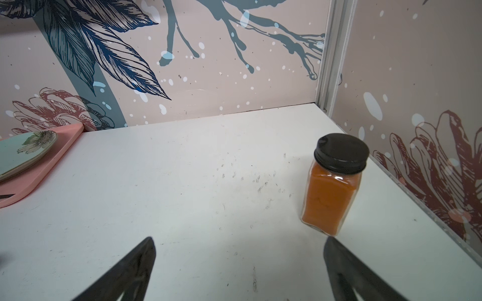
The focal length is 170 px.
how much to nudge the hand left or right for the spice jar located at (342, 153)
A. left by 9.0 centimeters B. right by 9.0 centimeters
B
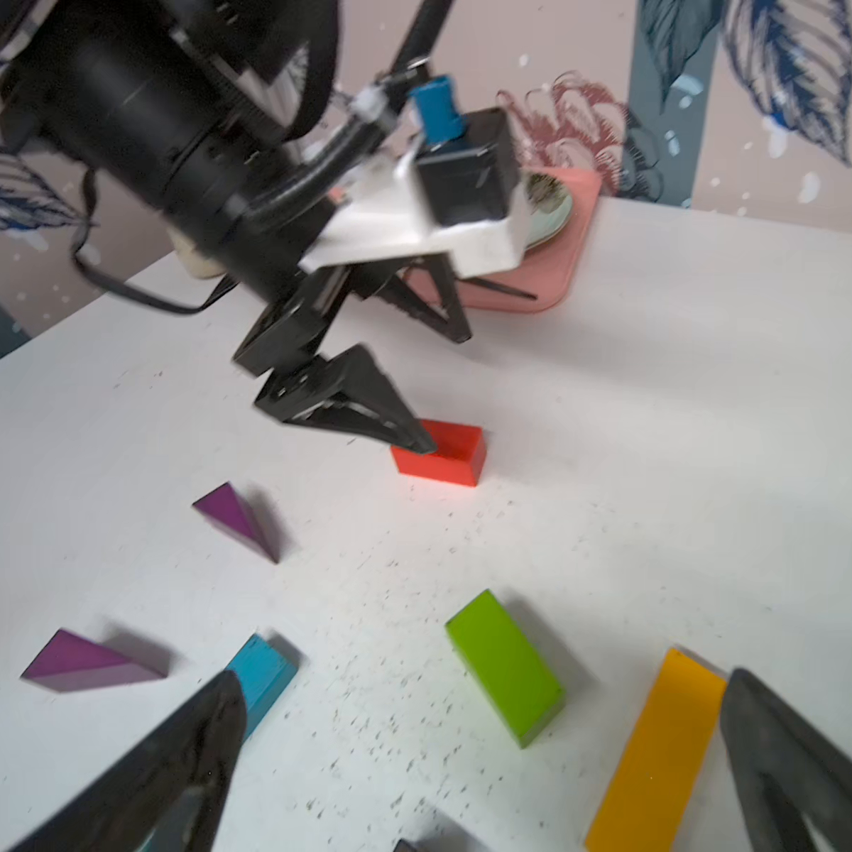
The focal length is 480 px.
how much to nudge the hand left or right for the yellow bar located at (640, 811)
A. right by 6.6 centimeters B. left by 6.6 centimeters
A
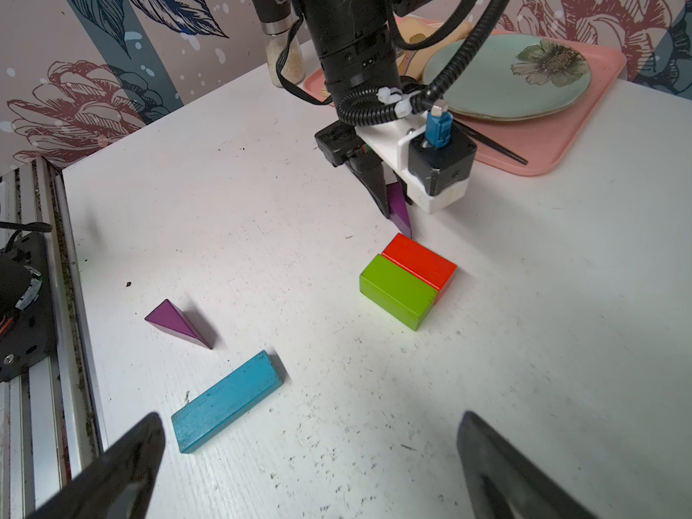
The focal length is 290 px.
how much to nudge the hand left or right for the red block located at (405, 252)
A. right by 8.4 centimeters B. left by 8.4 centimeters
A
